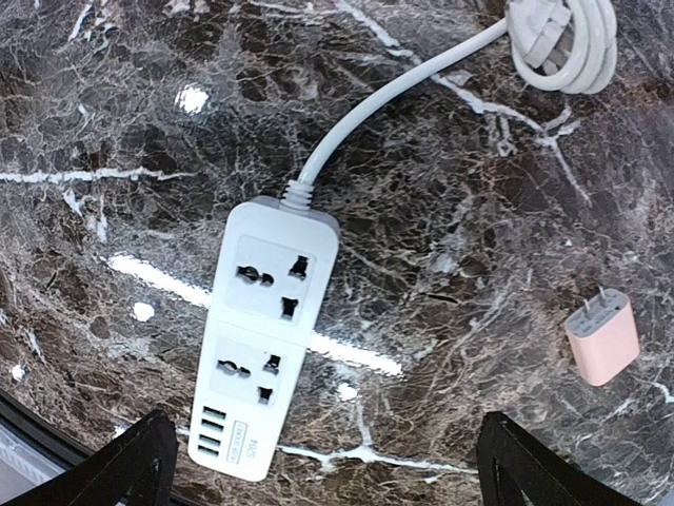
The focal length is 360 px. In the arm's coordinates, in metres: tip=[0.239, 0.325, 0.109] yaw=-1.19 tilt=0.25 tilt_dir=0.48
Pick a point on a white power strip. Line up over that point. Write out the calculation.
White power strip: pixel (263, 337)
Where the gripper would land: (333, 316)
Offset right in the image ≈ -0.032 m
Offset up in the image ≈ 0.001 m
Image right, in the arm's axes = (cos(yaw), sin(yaw)) = (cos(-1.19), sin(-1.19)) = (0.372, -0.928)
Image up, in the arm's axes = (-sin(yaw), cos(yaw)) = (0.928, 0.372)
Move = offset right × image right + offset up × image up = -0.032 × (0.372, -0.928) + 0.001 × (0.928, 0.372) = (-0.011, 0.030) m
Target = tip + move = (0.239, 0.325) + (-0.011, 0.030) = (0.228, 0.355) m
Distance to move = √((-0.011)² + 0.030²) = 0.032 m
Already lined up (within 0.02 m)? 0.032 ≥ 0.02, so no
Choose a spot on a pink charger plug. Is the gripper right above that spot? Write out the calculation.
Pink charger plug: pixel (602, 336)
Where the gripper would land: (333, 316)
Offset right in the image ≈ 0.151 m
Offset up in the image ≈ -0.009 m
Image right, in the arm's axes = (cos(yaw), sin(yaw)) = (cos(-1.19), sin(-1.19)) = (0.372, -0.928)
Image up, in the arm's axes = (-sin(yaw), cos(yaw)) = (0.928, 0.372)
Move = offset right × image right + offset up × image up = 0.151 × (0.372, -0.928) + (-0.009) × (0.928, 0.372) = (0.048, -0.143) m
Target = tip + move = (0.239, 0.325) + (0.048, -0.143) = (0.287, 0.182) m
Distance to move = √(0.048² + (-0.143)²) = 0.151 m
Lined up (within 0.02 m)? 0.151 ≥ 0.02, so no
